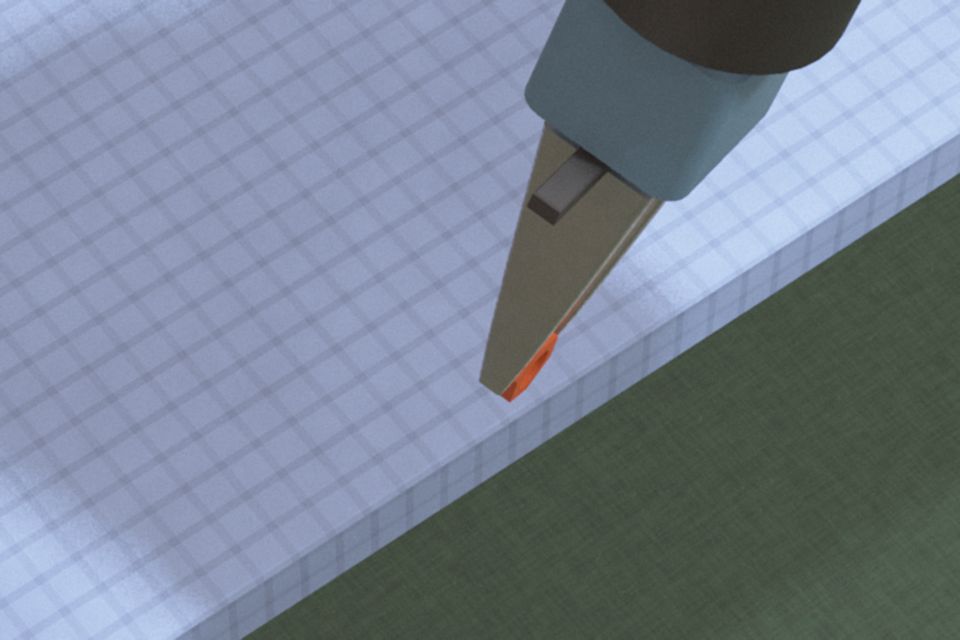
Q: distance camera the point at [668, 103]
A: about 0.94m
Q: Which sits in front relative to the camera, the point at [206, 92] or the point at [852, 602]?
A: the point at [206, 92]
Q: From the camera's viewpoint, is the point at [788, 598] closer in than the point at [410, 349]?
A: no
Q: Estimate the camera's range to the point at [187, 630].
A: about 1.18m
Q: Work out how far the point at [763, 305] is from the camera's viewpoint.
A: about 2.19m
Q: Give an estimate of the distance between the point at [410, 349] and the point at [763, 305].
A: about 0.97m
